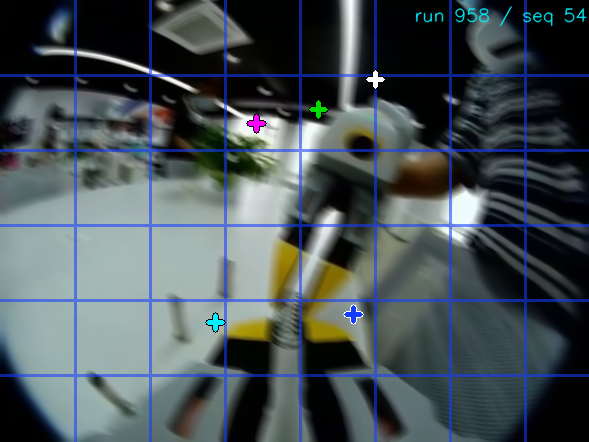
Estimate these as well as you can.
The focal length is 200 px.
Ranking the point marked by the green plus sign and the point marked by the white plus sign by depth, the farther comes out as the point marked by the green plus sign.
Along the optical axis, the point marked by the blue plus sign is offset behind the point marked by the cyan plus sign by 0.07m.
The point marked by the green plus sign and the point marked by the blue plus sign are 4.88m apart.
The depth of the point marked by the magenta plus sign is 4.52m.
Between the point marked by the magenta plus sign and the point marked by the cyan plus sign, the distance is 5.24m.
